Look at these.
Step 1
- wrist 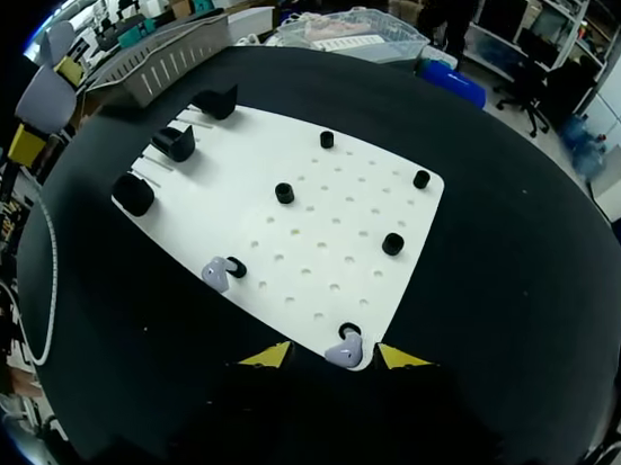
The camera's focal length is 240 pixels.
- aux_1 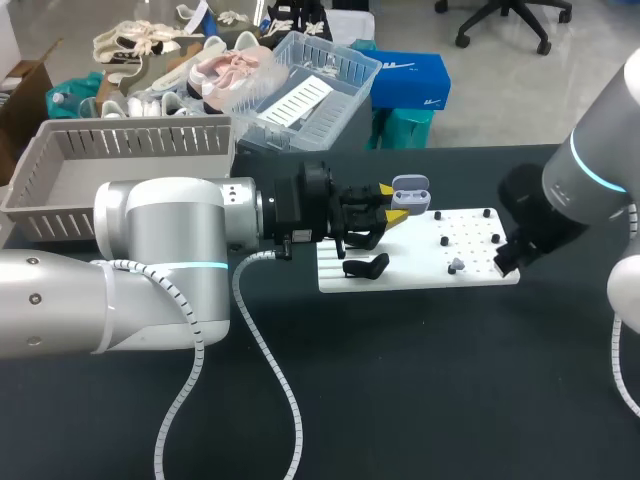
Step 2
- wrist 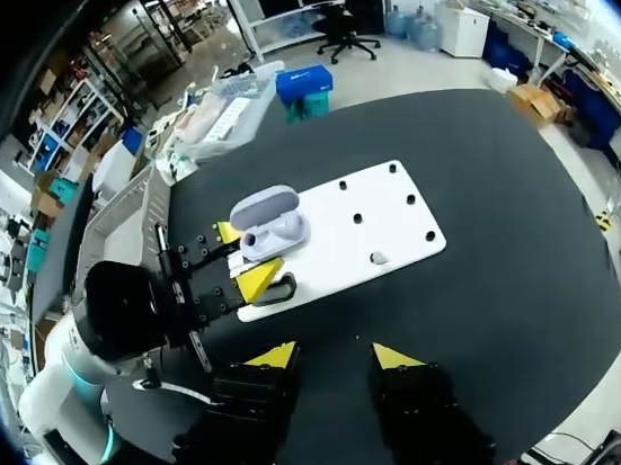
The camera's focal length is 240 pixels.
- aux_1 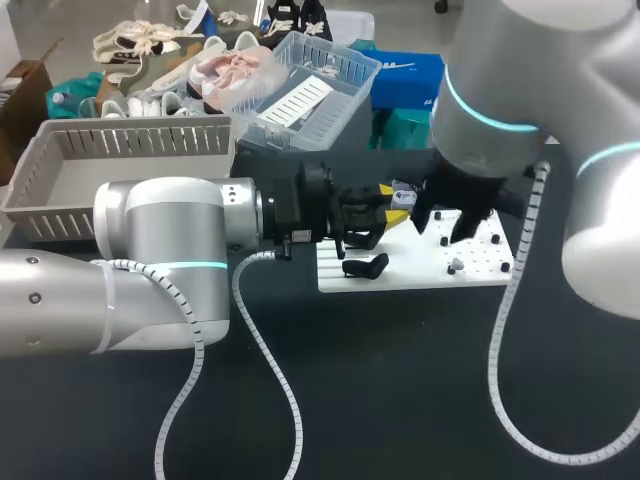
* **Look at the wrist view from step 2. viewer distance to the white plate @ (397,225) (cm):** 30.3
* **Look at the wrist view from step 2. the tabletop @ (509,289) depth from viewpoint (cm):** 23.2
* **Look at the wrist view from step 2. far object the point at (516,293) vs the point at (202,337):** point at (202,337)
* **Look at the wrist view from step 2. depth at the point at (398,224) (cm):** 30.3
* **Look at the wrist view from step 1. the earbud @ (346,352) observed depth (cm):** 9.5
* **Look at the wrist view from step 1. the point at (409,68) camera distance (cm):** 54.6
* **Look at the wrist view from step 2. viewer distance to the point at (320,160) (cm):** 39.4
